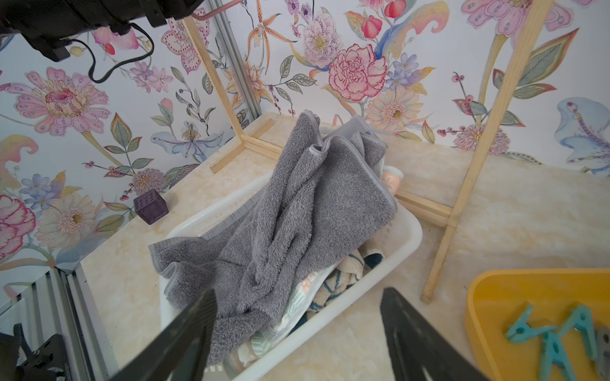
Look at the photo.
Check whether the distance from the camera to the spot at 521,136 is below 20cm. no
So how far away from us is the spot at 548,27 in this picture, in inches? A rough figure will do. Estimated at 12in.
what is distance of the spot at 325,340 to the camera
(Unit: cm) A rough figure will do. Around 31cm.
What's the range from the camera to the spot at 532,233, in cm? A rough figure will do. 34cm or so.
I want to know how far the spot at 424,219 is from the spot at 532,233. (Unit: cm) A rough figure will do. Roughly 15cm.
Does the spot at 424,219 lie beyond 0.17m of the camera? yes
